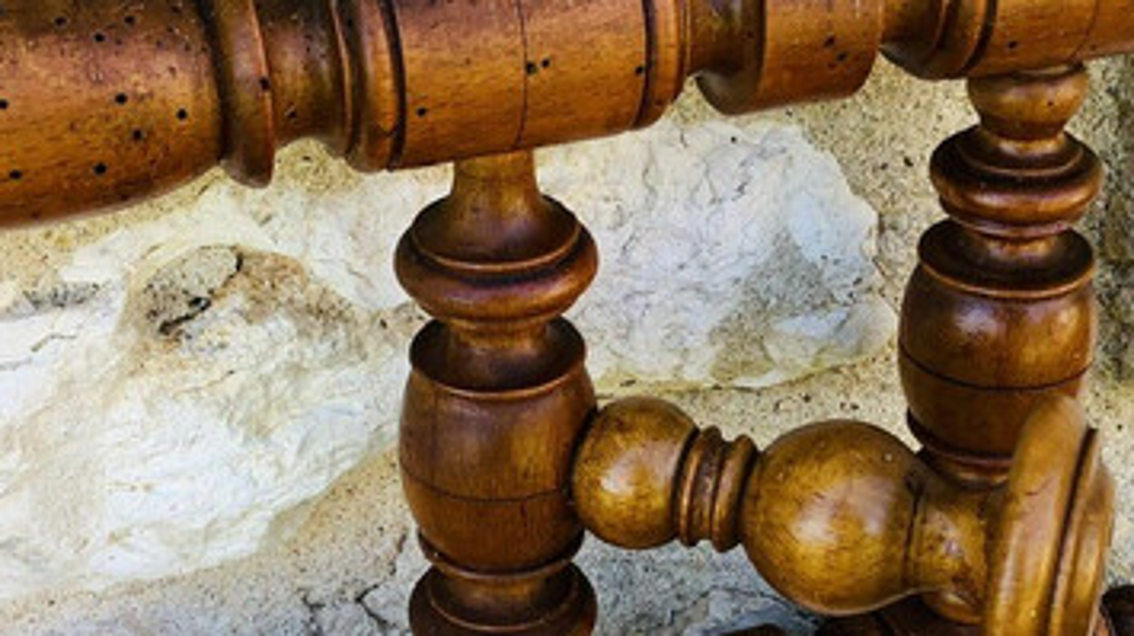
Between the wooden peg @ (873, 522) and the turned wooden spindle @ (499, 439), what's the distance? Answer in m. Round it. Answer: Straight line: 0.06 m.
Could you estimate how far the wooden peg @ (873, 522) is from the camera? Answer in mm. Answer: It's 449 mm away.
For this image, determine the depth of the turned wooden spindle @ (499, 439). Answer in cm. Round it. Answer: It's about 45 cm away.
